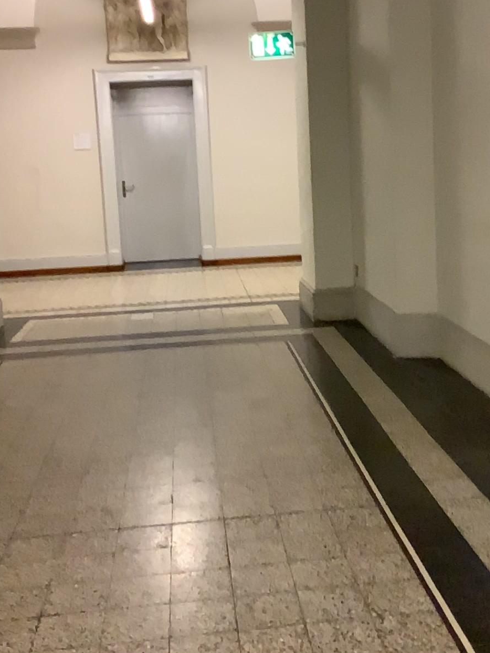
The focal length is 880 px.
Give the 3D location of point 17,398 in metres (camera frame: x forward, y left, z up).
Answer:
(5.10, 1.28, -0.40)

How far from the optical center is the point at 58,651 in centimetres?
262

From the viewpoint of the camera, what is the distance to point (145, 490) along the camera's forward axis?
374 cm

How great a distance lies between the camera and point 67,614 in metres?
2.81

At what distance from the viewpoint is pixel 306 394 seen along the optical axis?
4.94m

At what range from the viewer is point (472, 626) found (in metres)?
2.59

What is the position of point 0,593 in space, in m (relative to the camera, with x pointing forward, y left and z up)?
(2.96, 0.78, -0.85)

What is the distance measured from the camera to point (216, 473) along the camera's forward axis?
388cm

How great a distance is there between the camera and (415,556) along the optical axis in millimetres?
3044

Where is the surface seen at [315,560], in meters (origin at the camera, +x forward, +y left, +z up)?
(3.07, -0.24, -0.79)

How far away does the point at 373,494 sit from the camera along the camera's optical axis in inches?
141

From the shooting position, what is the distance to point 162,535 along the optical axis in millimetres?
3319
